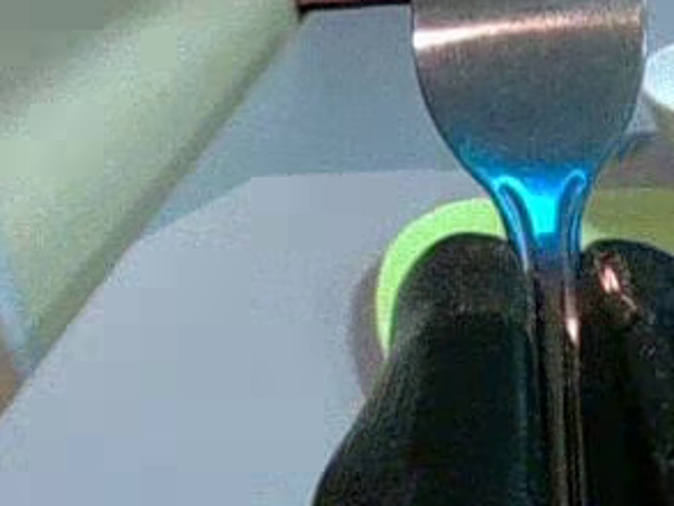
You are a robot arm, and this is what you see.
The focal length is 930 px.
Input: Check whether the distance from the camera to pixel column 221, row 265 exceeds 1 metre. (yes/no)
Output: No
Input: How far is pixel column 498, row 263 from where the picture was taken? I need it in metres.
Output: 0.096 metres
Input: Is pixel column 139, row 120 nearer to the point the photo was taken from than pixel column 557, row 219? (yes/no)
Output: No
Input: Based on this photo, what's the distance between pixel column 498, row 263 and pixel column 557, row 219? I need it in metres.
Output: 0.015 metres
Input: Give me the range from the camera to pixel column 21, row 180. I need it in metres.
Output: 0.506 metres
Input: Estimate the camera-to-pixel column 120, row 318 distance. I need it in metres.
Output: 0.464 metres
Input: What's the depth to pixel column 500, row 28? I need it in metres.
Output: 0.111 metres
